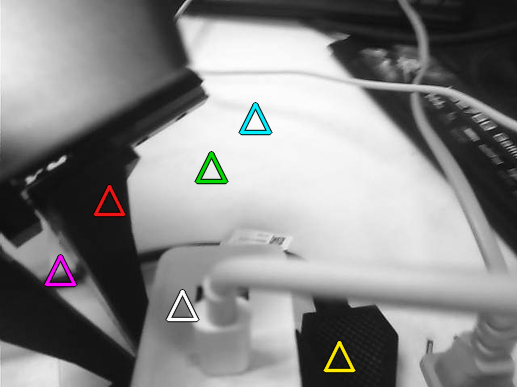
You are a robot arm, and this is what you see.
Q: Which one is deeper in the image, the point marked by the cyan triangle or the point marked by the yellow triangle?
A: point marked by the cyan triangle
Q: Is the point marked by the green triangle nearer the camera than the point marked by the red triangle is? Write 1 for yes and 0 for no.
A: 0
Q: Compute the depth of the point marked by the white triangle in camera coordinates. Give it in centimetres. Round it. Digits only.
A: 10
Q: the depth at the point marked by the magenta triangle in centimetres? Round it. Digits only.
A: 20
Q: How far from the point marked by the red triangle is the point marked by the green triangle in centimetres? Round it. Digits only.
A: 13
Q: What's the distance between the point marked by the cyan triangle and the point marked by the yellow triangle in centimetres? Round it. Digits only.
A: 18
